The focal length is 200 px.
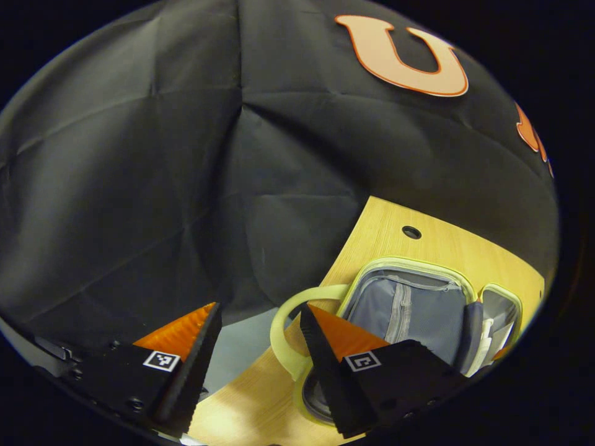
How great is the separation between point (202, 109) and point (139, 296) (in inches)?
25.97

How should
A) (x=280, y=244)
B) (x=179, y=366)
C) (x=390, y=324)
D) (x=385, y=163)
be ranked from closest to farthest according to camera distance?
1. (x=179, y=366)
2. (x=390, y=324)
3. (x=385, y=163)
4. (x=280, y=244)

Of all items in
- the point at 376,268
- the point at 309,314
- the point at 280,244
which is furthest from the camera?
the point at 280,244

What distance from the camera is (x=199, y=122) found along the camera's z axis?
416 millimetres

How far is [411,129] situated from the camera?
0.36m

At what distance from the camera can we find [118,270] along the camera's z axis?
34.9 centimetres

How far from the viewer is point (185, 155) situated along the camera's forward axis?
426 mm

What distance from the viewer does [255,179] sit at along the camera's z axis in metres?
0.57

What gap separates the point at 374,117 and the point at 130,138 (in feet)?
1.89

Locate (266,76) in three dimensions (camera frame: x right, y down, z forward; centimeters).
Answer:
(-5.8, -45.7, 39.2)

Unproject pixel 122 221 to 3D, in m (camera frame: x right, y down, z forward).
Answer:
(-0.419, -0.006, 0.338)

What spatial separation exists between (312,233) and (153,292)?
1.857ft

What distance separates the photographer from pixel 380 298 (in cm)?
23.8

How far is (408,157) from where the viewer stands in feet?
1.38

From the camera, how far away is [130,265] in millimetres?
381

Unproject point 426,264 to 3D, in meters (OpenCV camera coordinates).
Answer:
(0.210, 0.071, 0.261)

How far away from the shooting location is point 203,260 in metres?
0.58

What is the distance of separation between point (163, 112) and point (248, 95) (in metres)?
0.25

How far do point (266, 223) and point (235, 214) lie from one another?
10.7 cm

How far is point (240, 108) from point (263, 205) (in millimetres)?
357

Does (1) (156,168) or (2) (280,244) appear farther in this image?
(2) (280,244)

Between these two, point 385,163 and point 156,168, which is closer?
point 156,168
